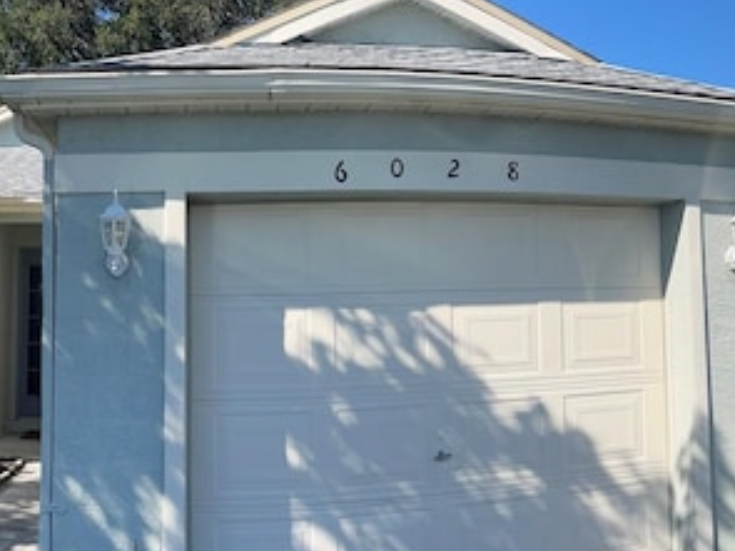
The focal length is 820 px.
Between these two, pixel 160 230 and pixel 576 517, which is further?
pixel 576 517

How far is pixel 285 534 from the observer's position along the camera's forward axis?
16.8 feet

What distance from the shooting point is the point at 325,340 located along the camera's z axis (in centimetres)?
519

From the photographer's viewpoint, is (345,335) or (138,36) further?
(138,36)

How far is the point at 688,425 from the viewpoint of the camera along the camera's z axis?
5966 millimetres

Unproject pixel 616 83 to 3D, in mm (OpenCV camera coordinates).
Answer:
(1875, -1455, 6266)

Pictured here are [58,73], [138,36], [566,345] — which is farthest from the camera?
[138,36]

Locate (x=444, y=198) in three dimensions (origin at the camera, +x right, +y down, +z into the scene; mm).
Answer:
(499, -509, 5383)

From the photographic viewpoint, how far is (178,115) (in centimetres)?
497

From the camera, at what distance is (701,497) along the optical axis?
597cm

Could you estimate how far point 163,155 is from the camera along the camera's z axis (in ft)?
16.2

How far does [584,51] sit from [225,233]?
15.5 ft

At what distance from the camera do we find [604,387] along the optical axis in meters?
5.91

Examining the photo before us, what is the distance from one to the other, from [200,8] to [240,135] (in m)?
23.2

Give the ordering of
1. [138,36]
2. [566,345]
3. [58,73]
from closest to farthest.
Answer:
[58,73] → [566,345] → [138,36]

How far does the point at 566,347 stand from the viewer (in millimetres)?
5778

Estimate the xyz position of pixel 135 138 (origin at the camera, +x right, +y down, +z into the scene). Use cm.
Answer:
(-141, -84, 494)

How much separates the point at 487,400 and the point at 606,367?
1.02 meters

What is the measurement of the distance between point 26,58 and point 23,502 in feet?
74.7

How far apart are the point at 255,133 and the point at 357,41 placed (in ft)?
10.9

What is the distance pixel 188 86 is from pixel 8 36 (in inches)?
1002

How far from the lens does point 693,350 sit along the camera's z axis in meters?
5.98

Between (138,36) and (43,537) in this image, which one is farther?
(138,36)
